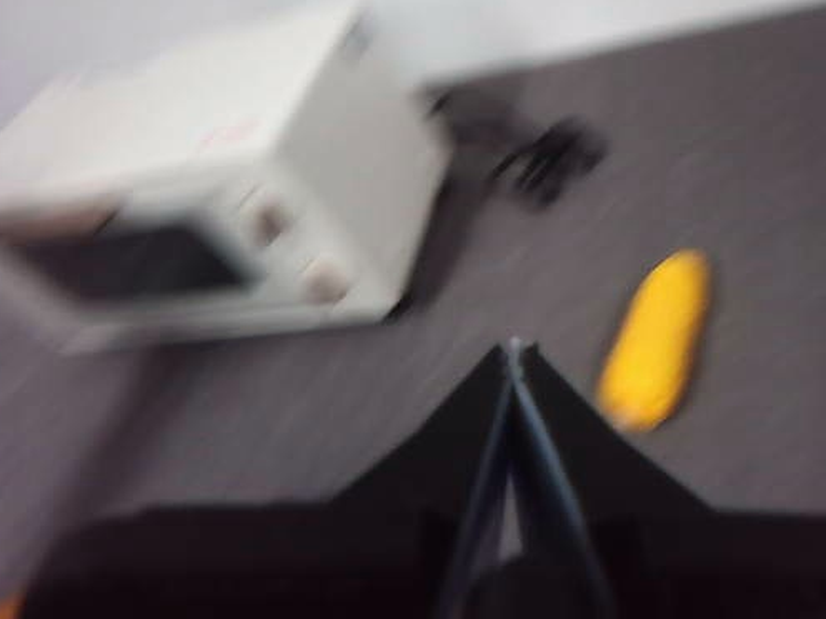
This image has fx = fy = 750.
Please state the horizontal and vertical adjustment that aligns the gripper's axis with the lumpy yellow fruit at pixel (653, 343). Right: 8.5 cm, down: 17.3 cm.
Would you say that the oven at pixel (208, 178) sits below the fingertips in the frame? No.
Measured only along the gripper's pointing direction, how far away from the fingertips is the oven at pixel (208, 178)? 35.7 cm.
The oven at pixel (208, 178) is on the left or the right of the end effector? Left.
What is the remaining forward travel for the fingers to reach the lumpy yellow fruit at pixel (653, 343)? 29.6 cm.
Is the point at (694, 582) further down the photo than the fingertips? Yes.
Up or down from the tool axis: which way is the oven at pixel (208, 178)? Down.
